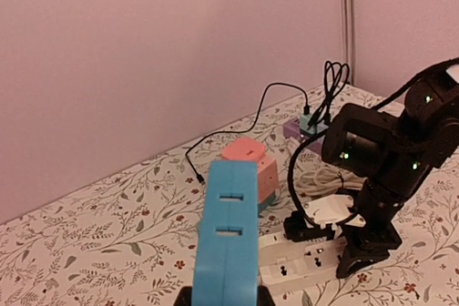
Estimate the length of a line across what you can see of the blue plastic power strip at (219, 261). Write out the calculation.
Actual size ~ 1.6 cm
Endpoints: (196, 260), (258, 263)
Size in pixels = sqrt((258 - 196)**2 + (263 - 260)**2) = 62 px
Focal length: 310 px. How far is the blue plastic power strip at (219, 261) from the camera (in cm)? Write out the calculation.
Distance = focal length * actual size / size in pixels = 310 * 1.6 / 62 = 8.0 cm
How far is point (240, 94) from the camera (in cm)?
79.9
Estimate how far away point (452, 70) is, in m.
0.262
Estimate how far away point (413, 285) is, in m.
0.349
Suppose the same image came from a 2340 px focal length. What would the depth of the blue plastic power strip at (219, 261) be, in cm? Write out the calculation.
Distance = focal length * actual size / size in pixels = 2340 * 1.6 / 62 = 60.4 cm
